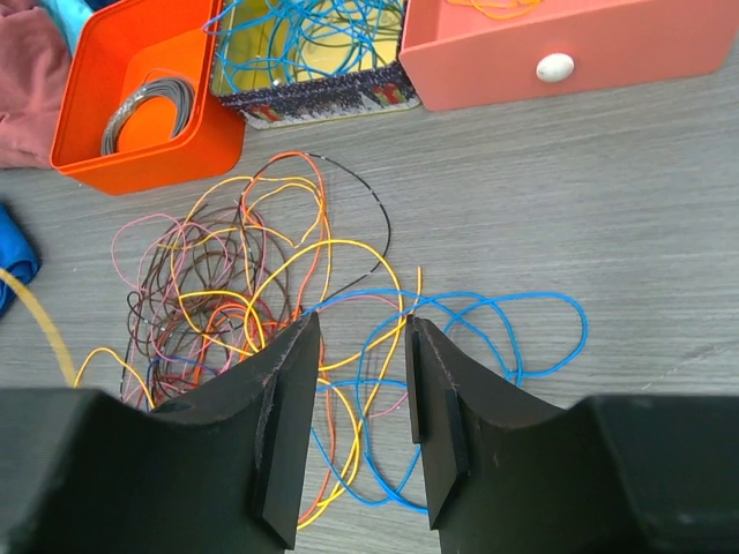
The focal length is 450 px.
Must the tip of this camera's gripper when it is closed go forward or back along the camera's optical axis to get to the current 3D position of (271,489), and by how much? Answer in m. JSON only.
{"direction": "back", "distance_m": 0.066}

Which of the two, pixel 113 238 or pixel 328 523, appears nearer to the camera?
pixel 328 523

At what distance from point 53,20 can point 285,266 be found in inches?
15.15

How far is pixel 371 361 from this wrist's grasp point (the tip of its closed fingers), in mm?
166

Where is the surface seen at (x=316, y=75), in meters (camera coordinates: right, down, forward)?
(-0.047, -0.175, 0.392)

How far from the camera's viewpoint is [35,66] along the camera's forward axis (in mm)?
464

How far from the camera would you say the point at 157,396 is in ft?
1.222

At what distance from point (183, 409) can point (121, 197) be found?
0.465m

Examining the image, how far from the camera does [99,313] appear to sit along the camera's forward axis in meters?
0.432

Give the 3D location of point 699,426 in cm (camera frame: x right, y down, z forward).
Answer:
(2.4, 1.1, 3.3)

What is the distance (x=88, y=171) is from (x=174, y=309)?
6.13 inches

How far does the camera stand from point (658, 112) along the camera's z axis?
27.7 cm

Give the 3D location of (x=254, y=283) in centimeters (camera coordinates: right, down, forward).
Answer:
(-9.4, 0.6, 36.4)

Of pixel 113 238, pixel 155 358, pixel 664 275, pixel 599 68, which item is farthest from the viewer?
pixel 113 238

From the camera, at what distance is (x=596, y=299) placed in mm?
264

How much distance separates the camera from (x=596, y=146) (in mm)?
287

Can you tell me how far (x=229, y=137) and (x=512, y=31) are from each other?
0.249 m

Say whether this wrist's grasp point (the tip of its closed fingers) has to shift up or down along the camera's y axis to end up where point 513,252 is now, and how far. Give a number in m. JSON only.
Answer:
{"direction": "up", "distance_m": 0.034}

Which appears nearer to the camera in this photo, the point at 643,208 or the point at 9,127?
the point at 643,208

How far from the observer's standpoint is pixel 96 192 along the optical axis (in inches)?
19.02

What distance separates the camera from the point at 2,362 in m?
0.472

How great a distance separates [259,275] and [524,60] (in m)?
0.244

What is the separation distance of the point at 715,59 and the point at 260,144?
0.331m

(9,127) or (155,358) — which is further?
(9,127)

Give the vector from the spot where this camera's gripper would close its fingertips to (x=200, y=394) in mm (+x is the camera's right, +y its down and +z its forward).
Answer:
(-28, 4, -67)

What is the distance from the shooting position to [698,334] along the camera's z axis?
0.789 feet

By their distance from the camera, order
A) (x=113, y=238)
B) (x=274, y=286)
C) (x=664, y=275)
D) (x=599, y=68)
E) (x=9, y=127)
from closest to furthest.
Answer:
(x=664, y=275) → (x=599, y=68) → (x=274, y=286) → (x=113, y=238) → (x=9, y=127)
